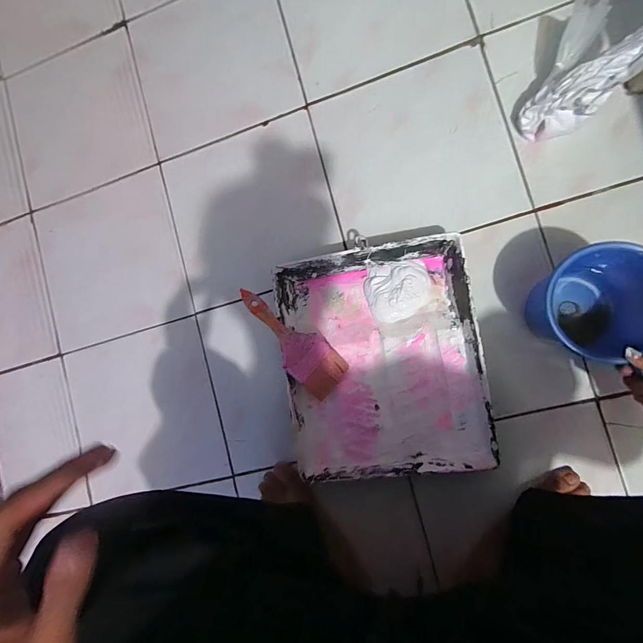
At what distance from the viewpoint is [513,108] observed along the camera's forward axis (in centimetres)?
54.9

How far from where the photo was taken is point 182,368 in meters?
0.644

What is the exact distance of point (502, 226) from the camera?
1.812ft

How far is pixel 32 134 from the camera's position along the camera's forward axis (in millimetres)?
713

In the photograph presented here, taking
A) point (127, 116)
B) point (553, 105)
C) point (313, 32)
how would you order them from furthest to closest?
point (127, 116)
point (313, 32)
point (553, 105)

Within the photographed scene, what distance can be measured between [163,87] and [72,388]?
2.027ft

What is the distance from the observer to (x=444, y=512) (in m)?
0.658

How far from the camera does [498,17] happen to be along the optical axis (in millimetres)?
557

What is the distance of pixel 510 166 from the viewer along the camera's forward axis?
1.812 ft

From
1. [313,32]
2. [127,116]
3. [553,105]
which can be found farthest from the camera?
[127,116]

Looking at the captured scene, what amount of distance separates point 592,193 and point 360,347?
1.407 ft

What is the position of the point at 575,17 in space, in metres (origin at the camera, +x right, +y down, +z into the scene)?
(0.351, -0.420, 0.477)

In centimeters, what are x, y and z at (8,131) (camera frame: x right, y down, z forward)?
(-66.2, -40.2, 72.9)

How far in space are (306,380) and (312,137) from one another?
1.395 ft

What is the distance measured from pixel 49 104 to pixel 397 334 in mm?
830

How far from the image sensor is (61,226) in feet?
2.199

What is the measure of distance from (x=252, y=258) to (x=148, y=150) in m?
0.302

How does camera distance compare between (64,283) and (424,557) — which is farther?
(64,283)

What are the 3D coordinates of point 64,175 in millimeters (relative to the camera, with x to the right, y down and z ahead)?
(-520, -296, 697)

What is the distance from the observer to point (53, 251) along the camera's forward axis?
27.08 inches

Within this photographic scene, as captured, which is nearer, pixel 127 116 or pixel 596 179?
pixel 596 179

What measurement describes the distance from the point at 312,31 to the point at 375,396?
61.5 cm

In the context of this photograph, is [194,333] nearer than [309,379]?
No
